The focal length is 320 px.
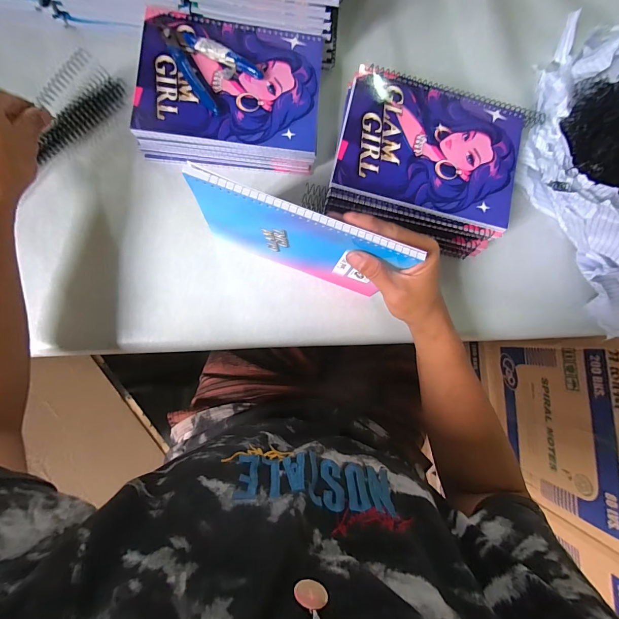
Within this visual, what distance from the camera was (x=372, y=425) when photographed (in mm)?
468

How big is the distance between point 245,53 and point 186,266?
0.815ft

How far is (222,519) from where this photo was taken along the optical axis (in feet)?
0.676

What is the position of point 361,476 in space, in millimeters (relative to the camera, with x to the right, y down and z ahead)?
(44, 140, 272)

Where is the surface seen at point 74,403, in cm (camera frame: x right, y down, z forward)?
(-37.2, 14.9, 51.0)

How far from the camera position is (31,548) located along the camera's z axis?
0.597 feet

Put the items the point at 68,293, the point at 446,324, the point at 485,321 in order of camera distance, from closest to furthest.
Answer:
the point at 446,324 < the point at 68,293 < the point at 485,321

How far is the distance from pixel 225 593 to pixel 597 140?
567mm

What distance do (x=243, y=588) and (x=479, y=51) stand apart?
2.096 ft

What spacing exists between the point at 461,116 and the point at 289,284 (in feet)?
0.882

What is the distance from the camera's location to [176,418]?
0.451 m

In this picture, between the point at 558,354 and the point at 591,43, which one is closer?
the point at 591,43

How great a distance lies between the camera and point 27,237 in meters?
0.356

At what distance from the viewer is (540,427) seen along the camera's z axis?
0.619m

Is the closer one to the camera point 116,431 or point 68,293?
point 68,293

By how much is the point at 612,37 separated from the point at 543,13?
0.125 meters

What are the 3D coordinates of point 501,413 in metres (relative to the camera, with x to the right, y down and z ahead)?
(0.432, 0.233, 0.727)

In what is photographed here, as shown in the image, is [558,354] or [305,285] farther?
[558,354]

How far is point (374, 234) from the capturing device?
0.251 meters

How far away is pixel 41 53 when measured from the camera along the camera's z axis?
391 mm

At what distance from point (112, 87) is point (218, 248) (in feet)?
0.743

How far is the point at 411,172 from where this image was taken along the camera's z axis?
347 millimetres

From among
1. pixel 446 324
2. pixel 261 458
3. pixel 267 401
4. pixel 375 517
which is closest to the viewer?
pixel 375 517
